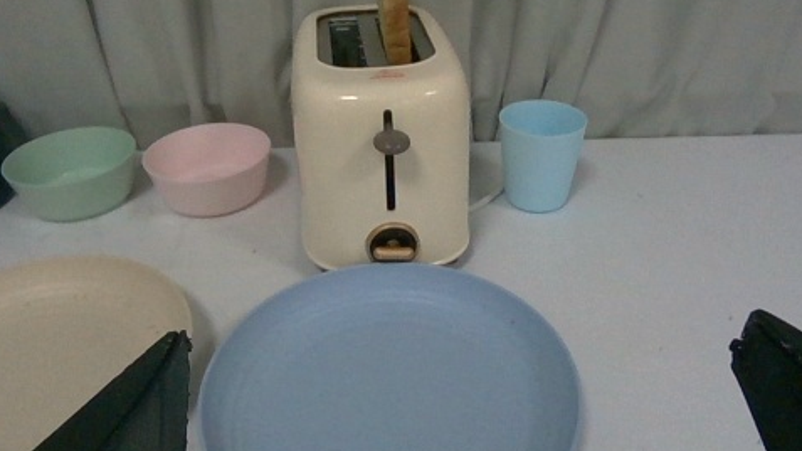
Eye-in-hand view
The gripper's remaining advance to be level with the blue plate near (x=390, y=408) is 0.211 m.
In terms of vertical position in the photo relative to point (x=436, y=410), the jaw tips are further up.
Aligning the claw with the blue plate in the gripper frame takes 0.003 m left and 0.254 m down.
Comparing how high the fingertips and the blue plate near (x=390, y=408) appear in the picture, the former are higher.
